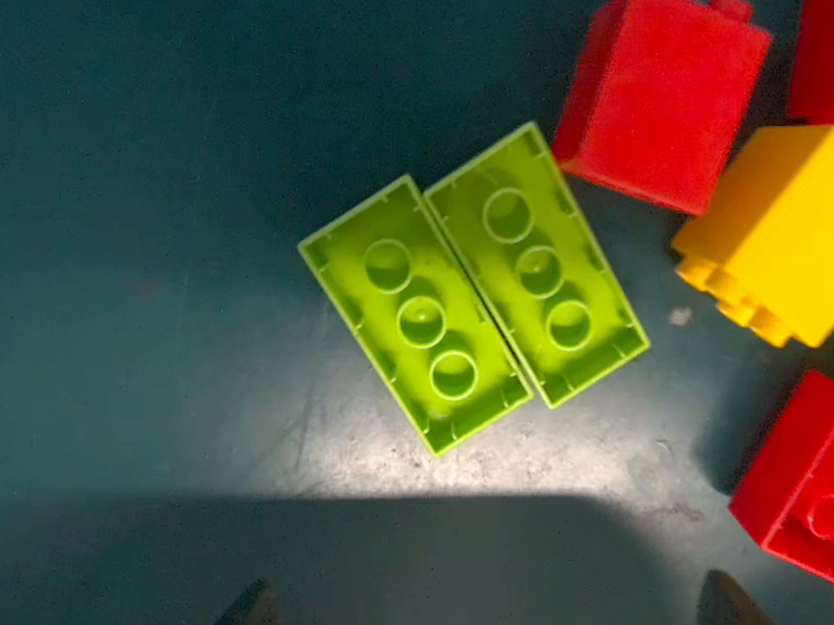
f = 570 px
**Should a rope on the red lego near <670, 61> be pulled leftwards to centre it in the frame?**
yes

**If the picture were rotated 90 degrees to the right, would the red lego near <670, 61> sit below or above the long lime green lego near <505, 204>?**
below

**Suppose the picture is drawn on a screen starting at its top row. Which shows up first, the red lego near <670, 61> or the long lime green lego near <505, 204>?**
the red lego

